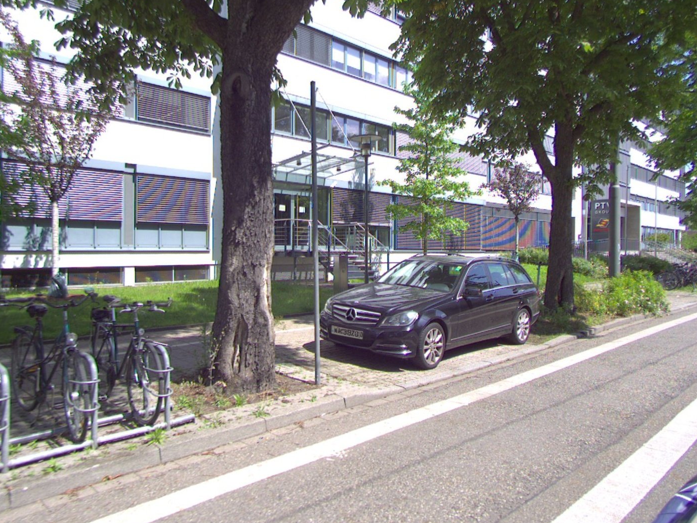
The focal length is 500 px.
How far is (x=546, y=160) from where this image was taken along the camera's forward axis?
11204mm

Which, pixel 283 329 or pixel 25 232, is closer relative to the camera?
pixel 283 329

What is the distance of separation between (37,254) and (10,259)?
2.41 feet

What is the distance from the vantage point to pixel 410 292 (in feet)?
23.2

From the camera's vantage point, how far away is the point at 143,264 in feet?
54.5

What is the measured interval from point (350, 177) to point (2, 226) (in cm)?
1313

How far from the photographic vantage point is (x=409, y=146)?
2047cm

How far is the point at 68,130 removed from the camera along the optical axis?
12.3 metres

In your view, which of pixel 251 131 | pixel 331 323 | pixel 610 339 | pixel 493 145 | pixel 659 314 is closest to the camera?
pixel 251 131

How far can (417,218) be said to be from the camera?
82.4 ft

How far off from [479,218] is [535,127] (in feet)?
60.9

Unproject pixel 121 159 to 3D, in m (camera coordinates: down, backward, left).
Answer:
(-3.31, -15.88, 7.62)

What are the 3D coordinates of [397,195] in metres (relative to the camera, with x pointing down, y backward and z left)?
(-3.01, -23.88, -2.25)

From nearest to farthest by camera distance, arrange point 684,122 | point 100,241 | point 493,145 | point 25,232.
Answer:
point 493,145 < point 25,232 < point 100,241 < point 684,122

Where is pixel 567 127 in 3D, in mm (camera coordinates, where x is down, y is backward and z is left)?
(-2793, -11203, -4666)

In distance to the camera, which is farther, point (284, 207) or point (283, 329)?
point (284, 207)

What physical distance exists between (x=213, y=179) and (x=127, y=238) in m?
4.01

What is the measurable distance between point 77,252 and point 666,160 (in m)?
33.0

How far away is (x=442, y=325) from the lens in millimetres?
6950

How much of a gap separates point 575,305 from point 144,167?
1357 centimetres

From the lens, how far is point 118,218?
15812 millimetres

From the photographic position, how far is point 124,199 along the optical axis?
16.1 meters
